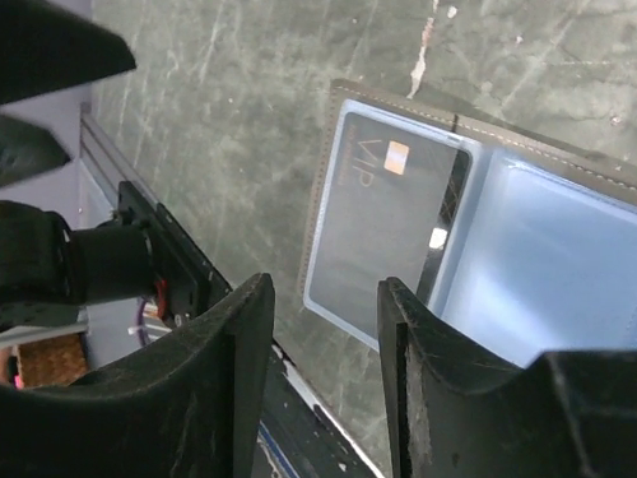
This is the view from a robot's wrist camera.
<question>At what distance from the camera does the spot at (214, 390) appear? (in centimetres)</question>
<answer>Approximately 8.5cm</answer>
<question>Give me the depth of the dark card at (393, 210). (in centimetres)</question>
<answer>Approximately 18.9cm</answer>
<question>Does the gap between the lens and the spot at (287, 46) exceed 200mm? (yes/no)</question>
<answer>Yes</answer>
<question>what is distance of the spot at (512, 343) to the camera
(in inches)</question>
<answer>Approximately 6.2in</answer>
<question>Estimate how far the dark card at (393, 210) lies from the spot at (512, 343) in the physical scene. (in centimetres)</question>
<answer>Approximately 6.4cm</answer>
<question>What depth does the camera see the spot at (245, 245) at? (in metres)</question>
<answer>Approximately 0.320m</answer>
